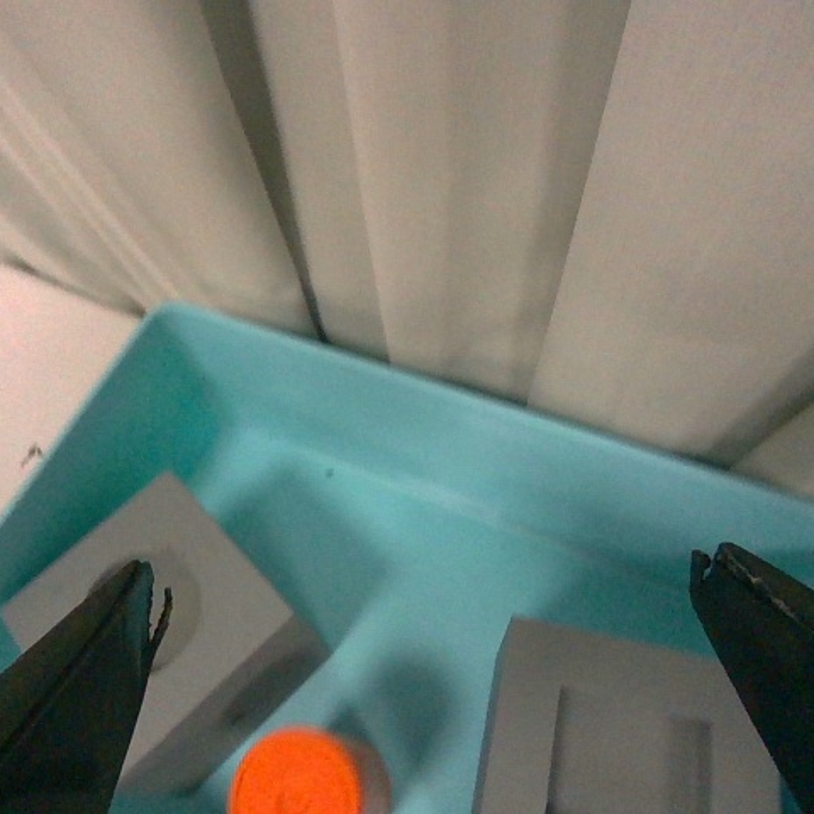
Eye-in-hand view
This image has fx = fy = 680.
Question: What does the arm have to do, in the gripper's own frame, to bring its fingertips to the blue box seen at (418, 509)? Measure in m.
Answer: Right: 0.029 m, down: 0.150 m, forward: 0.205 m.

